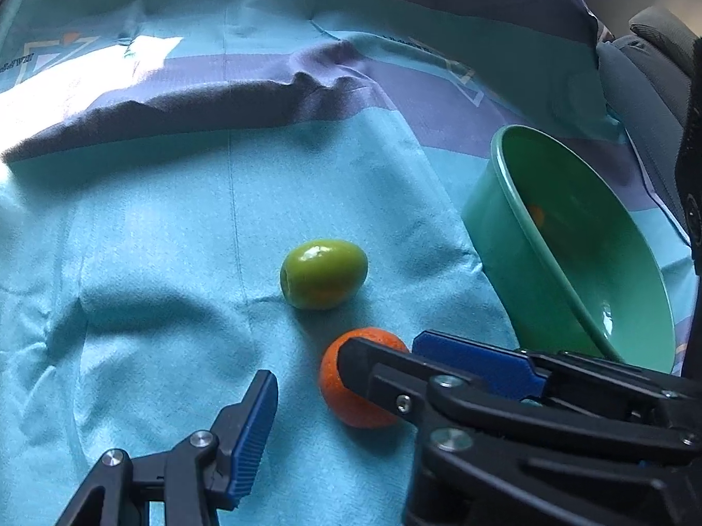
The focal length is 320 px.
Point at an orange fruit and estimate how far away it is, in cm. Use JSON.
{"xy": [351, 409], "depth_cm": 11.5}
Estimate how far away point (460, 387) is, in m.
0.06
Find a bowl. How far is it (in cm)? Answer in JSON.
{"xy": [573, 271], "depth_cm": 24.1}
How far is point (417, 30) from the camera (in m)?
0.39
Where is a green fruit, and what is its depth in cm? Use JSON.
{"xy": [322, 274], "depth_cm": 13.6}
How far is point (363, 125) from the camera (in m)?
0.20
